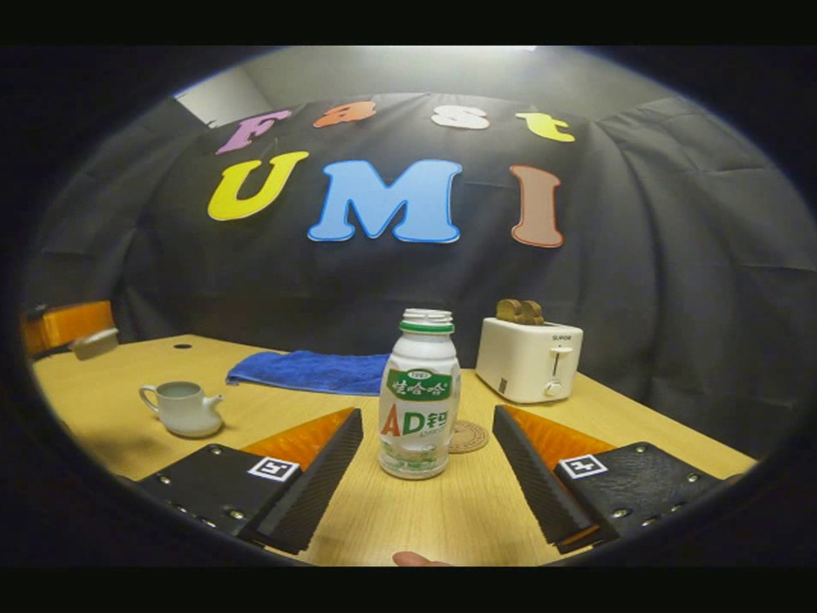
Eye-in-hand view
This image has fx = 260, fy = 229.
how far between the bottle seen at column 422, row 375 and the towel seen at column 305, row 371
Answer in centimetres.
30.8 centimeters
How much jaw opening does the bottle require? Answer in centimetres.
5.8 centimeters
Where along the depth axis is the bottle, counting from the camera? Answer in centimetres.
17.2 centimeters
